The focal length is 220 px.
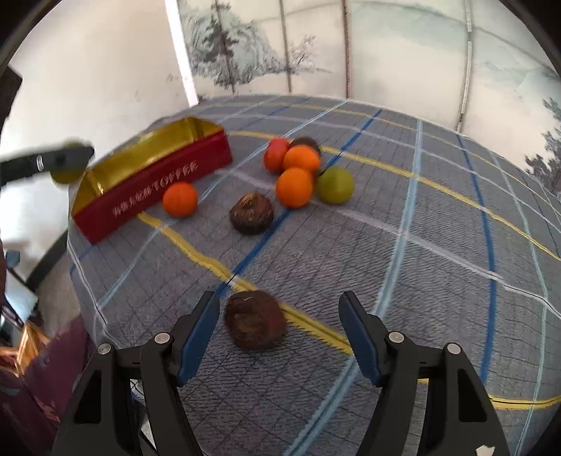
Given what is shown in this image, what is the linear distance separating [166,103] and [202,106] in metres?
1.273

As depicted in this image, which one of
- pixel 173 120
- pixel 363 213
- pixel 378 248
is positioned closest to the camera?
pixel 378 248

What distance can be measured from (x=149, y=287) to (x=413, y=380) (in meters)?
0.185

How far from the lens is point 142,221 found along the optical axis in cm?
21.3

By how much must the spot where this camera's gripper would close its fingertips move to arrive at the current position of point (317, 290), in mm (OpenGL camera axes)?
(25, 1, -14)

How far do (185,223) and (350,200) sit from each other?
165 millimetres

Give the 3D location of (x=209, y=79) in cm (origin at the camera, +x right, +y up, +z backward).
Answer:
(-56.0, 127.1, -131.6)

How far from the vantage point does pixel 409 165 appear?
0.242m

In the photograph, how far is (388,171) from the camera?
234mm

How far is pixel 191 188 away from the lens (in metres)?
0.203

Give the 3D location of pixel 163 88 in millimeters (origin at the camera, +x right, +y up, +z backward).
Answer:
(-989, 1277, -1305)

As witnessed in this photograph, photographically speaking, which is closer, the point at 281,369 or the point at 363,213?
the point at 281,369

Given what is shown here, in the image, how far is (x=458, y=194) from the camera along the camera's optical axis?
19.7cm

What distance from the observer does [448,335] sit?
103mm

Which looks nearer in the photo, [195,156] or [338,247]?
[338,247]

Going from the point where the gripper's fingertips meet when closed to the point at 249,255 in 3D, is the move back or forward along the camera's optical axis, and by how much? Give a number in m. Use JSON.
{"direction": "forward", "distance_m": 0.038}

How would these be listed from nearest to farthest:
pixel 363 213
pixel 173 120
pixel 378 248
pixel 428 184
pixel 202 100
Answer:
pixel 378 248 < pixel 363 213 < pixel 428 184 < pixel 173 120 < pixel 202 100

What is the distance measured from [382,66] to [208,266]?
3.041 feet

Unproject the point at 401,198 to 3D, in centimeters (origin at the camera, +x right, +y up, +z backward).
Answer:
(12.9, 4.2, -19.8)

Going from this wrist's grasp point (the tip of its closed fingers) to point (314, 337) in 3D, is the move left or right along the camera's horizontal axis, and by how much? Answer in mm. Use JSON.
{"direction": "right", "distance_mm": 20}

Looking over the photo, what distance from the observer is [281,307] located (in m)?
0.137

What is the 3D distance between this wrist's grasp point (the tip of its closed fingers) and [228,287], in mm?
43

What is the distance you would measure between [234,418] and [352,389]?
0.070m

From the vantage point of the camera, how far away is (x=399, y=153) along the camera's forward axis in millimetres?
265

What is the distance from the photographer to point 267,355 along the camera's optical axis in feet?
0.380

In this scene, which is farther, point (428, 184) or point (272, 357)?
point (428, 184)

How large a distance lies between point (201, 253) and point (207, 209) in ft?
0.193
